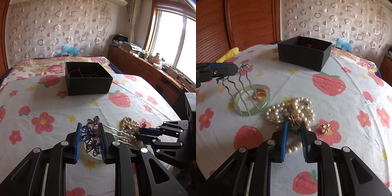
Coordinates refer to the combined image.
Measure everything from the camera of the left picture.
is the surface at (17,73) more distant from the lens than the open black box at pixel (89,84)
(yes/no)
Yes
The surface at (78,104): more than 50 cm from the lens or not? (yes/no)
No
